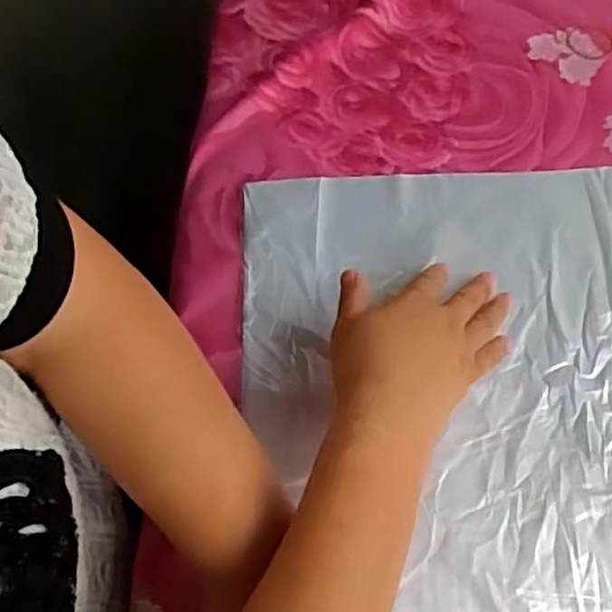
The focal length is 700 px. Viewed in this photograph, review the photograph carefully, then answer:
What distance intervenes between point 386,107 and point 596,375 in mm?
264

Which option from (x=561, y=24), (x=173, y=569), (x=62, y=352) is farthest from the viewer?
(x=561, y=24)

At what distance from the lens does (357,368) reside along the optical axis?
34.8 centimetres

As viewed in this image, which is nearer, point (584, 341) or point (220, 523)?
point (220, 523)

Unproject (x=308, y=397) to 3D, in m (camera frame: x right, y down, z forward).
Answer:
(0.004, 0.057, 0.434)

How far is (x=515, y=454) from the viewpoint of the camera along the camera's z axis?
1.337ft

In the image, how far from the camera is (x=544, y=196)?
1.601 feet

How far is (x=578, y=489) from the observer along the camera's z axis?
39.4cm

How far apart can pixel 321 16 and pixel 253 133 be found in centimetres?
13.3

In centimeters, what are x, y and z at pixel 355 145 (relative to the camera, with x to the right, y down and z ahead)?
(4.0, -11.9, 53.1)

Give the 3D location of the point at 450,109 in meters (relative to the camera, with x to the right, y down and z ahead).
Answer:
(0.114, -0.152, 0.539)

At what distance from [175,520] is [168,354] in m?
0.08

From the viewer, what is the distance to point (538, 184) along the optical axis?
49.6cm

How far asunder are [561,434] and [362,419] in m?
0.16

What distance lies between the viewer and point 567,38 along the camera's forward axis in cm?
55.7

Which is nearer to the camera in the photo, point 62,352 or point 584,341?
point 62,352

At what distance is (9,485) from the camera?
270 mm

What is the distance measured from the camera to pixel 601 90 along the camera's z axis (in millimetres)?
531

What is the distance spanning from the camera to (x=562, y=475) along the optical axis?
39.9 cm

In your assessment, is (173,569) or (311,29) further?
(311,29)

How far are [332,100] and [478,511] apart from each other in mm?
330

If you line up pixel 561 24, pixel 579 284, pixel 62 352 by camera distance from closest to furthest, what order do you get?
pixel 62 352, pixel 579 284, pixel 561 24

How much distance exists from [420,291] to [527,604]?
18.4 centimetres
